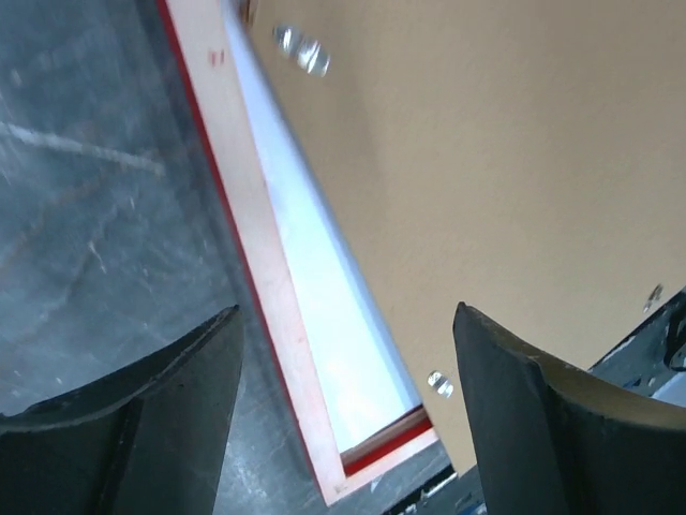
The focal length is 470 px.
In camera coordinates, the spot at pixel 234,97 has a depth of 7 inches.
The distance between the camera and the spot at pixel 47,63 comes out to 6 inches.
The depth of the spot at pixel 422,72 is 8 inches.
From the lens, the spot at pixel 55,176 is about 6 inches away.
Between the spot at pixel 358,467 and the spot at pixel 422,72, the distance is 9 inches.
